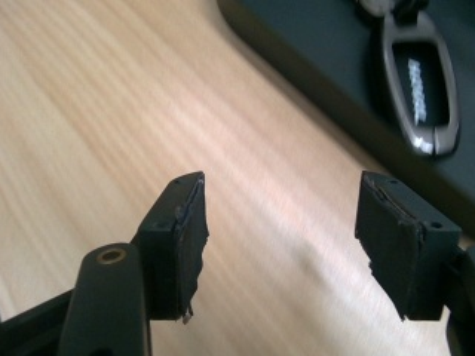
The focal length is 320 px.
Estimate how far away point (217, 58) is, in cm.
19.5
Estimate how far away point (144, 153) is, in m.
0.173
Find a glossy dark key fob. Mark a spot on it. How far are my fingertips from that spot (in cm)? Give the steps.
Where the fingertips would meet: pixel (280, 196), depth ≈ 11.2 cm
Glossy dark key fob: pixel (411, 60), depth ≈ 17.3 cm
Forward = object depth - fingertip depth = 17.3 - 11.2 = 6.1 cm
Right of the fingertips ≈ 7.6 cm
Down from the fingertips ≈ -7.0 cm
Distance = √(forward² + right² + down²) = √(6.1² + 7.6² + (-7.0)²) = 12.0 cm
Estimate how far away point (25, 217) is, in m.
0.161
